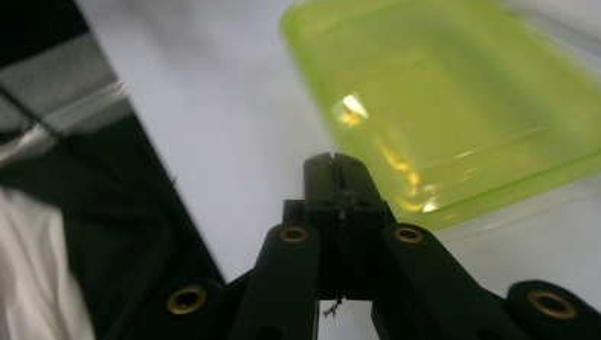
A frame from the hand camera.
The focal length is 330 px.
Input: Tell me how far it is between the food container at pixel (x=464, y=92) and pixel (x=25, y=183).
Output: approximately 28.1 centimeters
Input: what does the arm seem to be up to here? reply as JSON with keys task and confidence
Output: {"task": "possibly moving in to handle the translucent plastic item", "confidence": "low"}
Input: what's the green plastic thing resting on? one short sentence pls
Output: It's resting on a pale, whitish flat surface.
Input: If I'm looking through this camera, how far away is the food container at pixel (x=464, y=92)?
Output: approximately 20.4 centimeters
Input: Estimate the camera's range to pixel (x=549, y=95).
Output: approximately 19.4 centimeters
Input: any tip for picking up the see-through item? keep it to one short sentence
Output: Grip it gently by the rim, since thin plastic can flex or slip.
